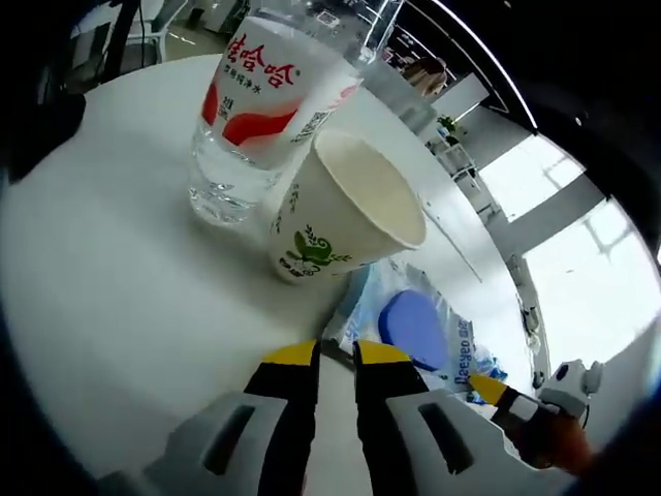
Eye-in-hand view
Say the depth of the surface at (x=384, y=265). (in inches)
7.9 inches

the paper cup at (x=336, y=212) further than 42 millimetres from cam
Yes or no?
Yes

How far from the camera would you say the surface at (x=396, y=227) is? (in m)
0.115 metres

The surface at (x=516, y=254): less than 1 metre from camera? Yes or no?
No

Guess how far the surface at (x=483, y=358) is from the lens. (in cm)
23.7 centimetres

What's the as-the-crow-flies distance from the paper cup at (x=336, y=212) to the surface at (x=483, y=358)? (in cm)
31.9 centimetres

